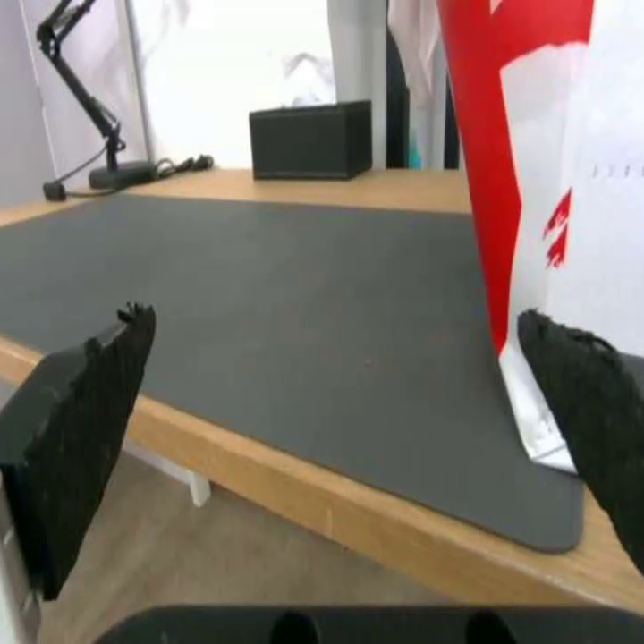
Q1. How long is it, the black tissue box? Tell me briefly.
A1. Somewhere around 22.7 centimetres.

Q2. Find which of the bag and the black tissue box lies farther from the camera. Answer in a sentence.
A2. The black tissue box is the farther one.

